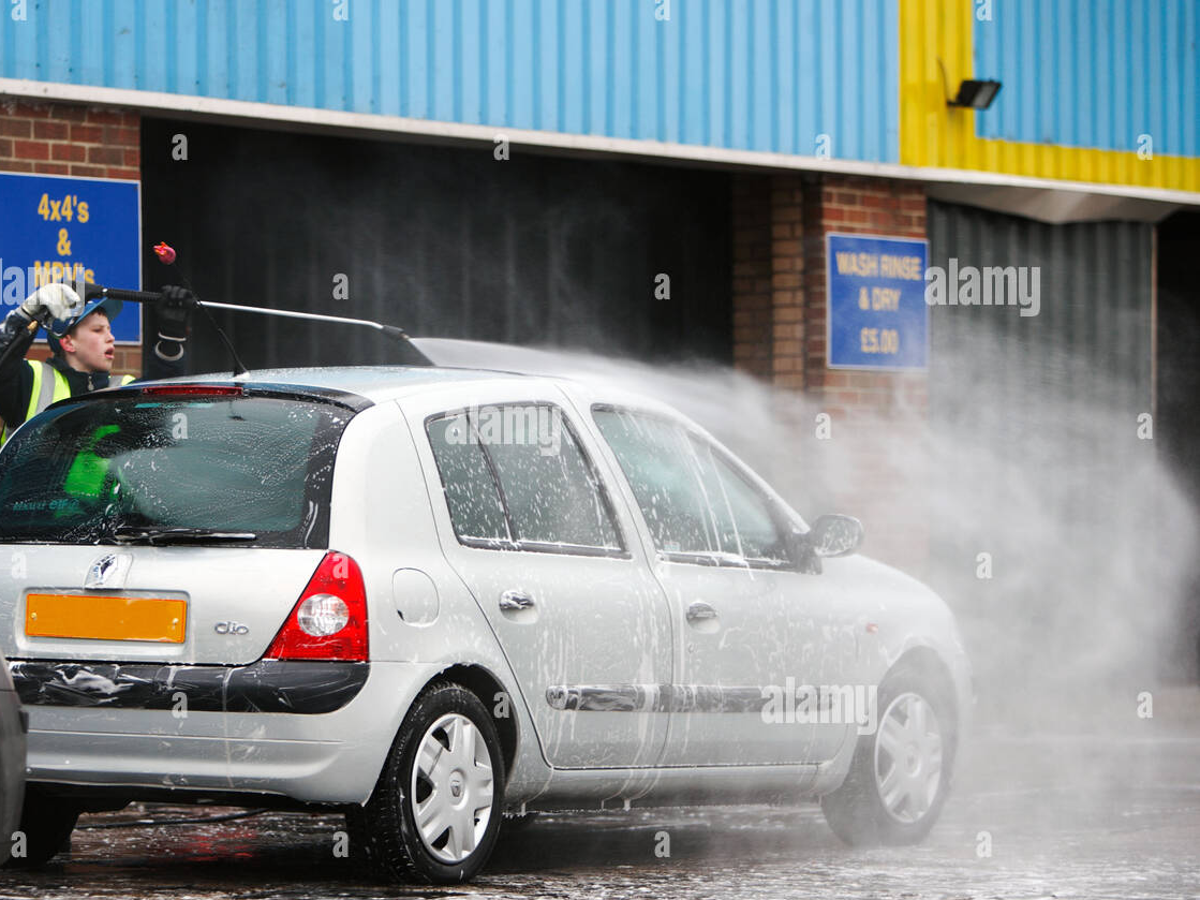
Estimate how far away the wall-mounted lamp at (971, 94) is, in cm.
1581.2
